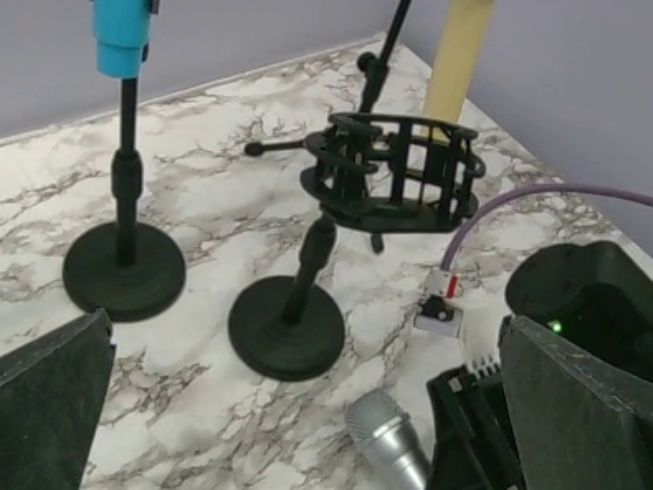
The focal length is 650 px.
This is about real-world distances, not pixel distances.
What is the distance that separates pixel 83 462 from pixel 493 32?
89.2cm

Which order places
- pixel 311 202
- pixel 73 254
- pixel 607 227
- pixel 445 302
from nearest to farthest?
1. pixel 445 302
2. pixel 73 254
3. pixel 311 202
4. pixel 607 227

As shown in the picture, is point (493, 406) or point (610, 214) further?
point (610, 214)

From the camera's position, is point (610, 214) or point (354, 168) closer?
point (354, 168)

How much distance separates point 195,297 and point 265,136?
25.1cm

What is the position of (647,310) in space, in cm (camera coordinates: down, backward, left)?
(3.7, -36.7, -18.4)

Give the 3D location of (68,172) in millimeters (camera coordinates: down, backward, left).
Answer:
(-74, -669, 266)

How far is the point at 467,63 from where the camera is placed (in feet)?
1.71

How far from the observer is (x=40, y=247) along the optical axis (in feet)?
1.98

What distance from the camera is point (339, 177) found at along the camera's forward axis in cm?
35.8

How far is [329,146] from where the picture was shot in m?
0.36

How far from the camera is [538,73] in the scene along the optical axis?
34.60 inches

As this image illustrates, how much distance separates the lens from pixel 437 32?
3.229ft

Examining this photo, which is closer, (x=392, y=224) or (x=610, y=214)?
(x=392, y=224)

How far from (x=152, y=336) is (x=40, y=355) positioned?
47.2 cm

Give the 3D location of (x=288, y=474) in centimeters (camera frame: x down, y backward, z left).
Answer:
(18.6, -52.4, 3.1)

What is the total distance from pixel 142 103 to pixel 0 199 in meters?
0.21

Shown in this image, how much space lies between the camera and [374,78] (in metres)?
0.65

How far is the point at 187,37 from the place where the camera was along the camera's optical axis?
758 mm

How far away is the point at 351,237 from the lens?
70.9 cm

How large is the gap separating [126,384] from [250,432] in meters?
0.11

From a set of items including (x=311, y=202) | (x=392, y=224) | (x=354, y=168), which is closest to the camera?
(x=354, y=168)

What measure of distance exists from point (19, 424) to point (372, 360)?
0.52 m
